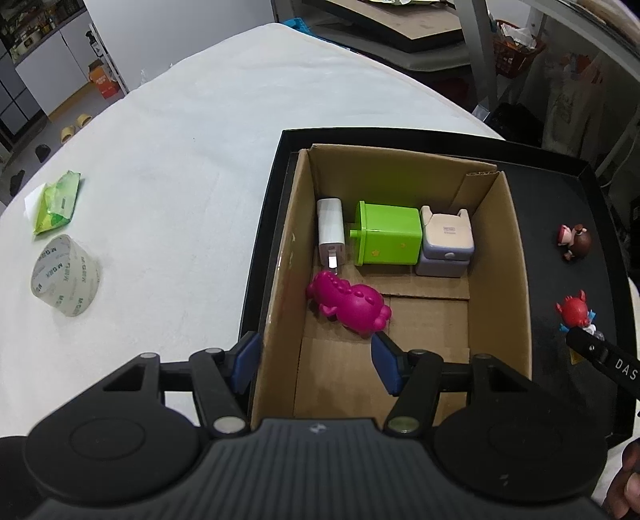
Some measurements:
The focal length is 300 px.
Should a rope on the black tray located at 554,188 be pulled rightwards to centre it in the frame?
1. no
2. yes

1

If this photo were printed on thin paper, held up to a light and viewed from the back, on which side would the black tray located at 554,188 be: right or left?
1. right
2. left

2

